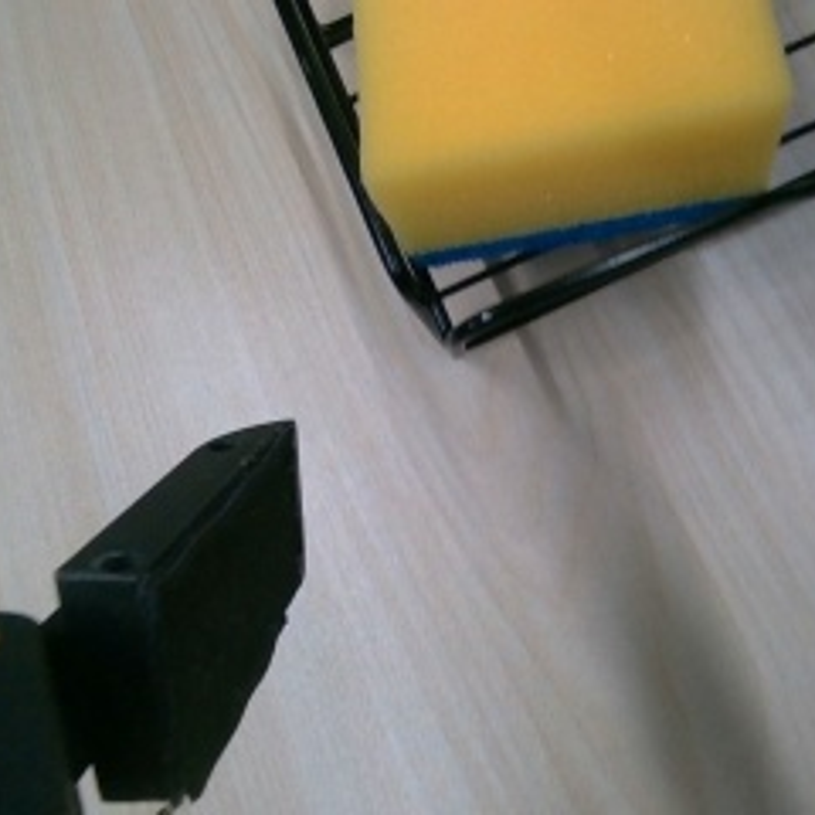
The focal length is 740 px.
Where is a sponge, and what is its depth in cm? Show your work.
Position in the image: (575, 120)
Endpoints: (361, 130), (779, 130)
Apparent size = 779 − 361 = 418 px
Physical size ≈ 6.9 cm
Depth = focal length × physical size ÷ apparent size = 740 × 6.9 ÷ 418 = 12.2 cm
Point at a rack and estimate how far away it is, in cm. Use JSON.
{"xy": [480, 297], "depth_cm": 18.8}
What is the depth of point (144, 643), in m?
0.062
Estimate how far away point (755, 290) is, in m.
0.177
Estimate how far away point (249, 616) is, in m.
0.078
